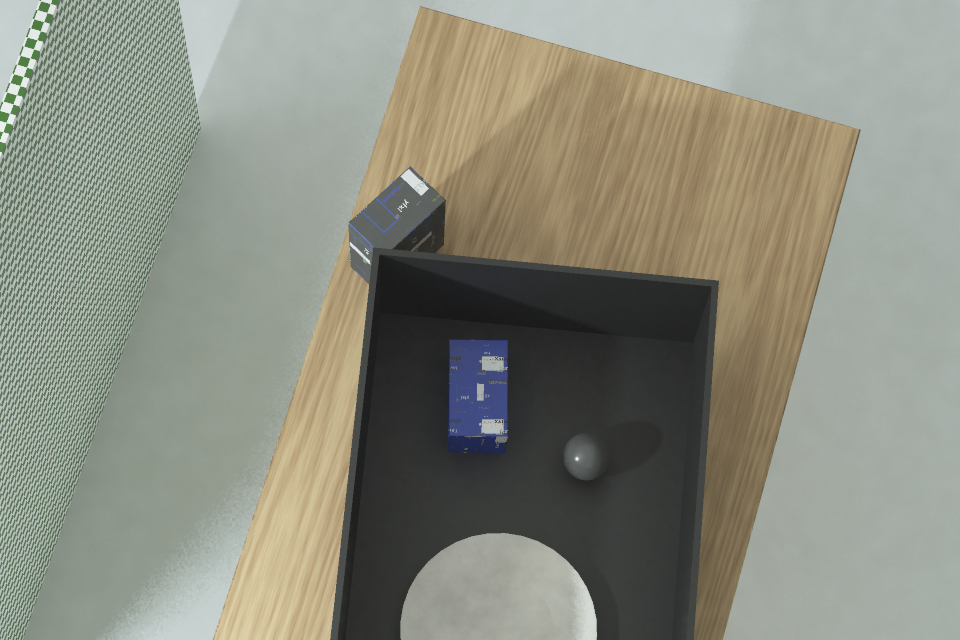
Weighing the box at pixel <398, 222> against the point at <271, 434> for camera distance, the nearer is the box at pixel <398, 222>.
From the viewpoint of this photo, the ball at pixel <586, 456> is 3.42 m away.
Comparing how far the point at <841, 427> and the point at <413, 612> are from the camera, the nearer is the point at <413, 612>.
